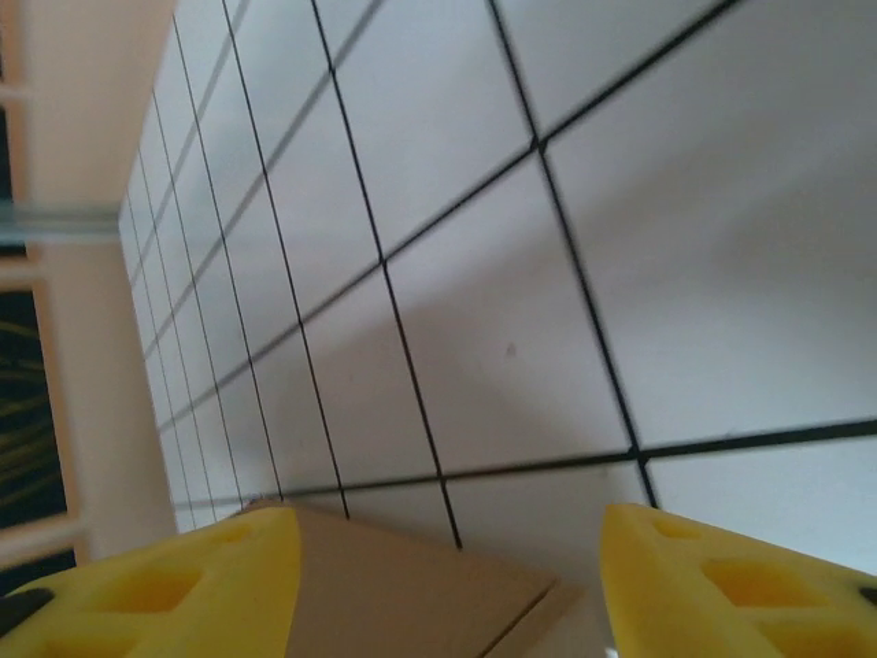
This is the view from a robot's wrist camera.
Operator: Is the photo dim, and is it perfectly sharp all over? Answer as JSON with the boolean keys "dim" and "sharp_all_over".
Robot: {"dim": true, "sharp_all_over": false}
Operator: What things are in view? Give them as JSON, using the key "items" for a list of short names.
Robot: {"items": ["gripper fingers", "tiled surface", "brown cardboard-like object"]}
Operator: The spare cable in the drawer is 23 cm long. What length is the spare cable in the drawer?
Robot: The spare cable in the drawer is 23 cm long.
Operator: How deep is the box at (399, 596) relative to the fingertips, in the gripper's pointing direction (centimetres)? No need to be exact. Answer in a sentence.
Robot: In the pointing direction, the distance still to close between the jaws and the box at (399, 596) is 7 centimeters.
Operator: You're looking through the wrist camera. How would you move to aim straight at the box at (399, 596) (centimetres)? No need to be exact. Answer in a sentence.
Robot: Pointing the fingers straight at the box at (399, 596) calls for a shift of 2 centimeters left and 11 centimeters down.
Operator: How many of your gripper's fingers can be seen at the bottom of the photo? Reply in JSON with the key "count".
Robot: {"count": 2}
